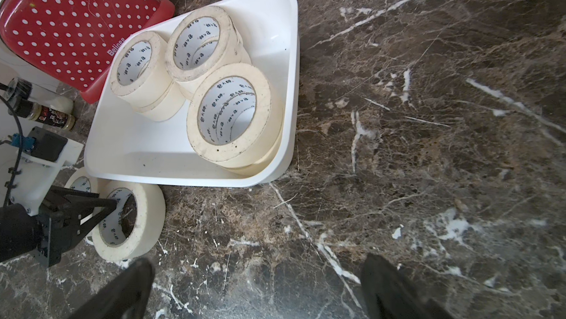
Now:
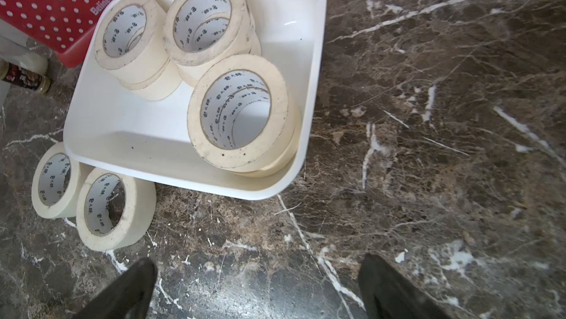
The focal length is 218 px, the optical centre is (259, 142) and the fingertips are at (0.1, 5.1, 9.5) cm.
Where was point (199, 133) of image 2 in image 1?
[197, 135]
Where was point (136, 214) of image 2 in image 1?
[148, 221]
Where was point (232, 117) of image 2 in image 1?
[230, 124]
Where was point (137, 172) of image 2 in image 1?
[145, 178]
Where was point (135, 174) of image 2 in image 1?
[143, 180]
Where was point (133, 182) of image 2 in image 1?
[143, 191]
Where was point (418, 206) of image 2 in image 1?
[407, 181]
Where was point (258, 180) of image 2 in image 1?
[252, 172]
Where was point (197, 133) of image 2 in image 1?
[195, 135]
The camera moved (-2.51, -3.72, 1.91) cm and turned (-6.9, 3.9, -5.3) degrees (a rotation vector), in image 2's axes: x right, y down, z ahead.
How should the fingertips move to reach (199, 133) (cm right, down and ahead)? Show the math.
In image 1: (197, 135)
Lens distortion: small
With the camera's turn undone = (197, 135) rotated by (6.9, -3.9, 5.3) degrees = (182, 101)
Shift in y = 101 − 133 = -32 px
Pixels from centre = 101 − 142 = -41 px
Depth = (focal length × move down − pixels from centre × move ahead) ÷ shift = (218 × (-3.72) − (-41) × 1.91) ÷ (-32) = (-810.96 − (-78.31)) ÷ (-32) = -732.65 ÷ (-32) = 22.9 cm
Right of the camera = (x − centre x) × depth ÷ focal length = (199 − 259) × 22.9 ÷ 218 = -6.3 cm
Down from the camera = (y − centre y) × depth ÷ focal length = (133 − 142) × 22.9 ÷ 218 = -0.9 cm
From the fingertips = (right, down, depth) − fingertips = (-6.3, -0.9, 22.9) − (0.1, 5.1, 9.5) = (-6.4, -6.0, 13.4) cm
Between the fingers? no
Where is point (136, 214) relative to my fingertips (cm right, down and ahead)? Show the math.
In image 1: (148, 221)
Lens distortion: small
With the camera's turn undone = (148, 221) rotated by (6.9, -3.9, 5.3) degrees = (127, 184)
Shift in y = 184 − 214 = -30 px
Pixels from centre = 184 − 142 = 42 px
Depth = (focal length × move down − pixels from centre × move ahead) ÷ shift = (218 × (-3.72) − 42 × 1.91) ÷ (-30) = (-810.96 − 80.22) ÷ (-30) = -891.18 ÷ (-30) = 29.7 cm
Right of the camera ≈ -16.7 cm
Down from the camera ≈ 9.1 cm
From the fingertips = (right, down, depth) − fingertips = (-16.7, 9.1, 29.7) − (0.1, 5.1, 9.5) = (-16.8, 4.0, 20.2) cm
Between the fingers? no
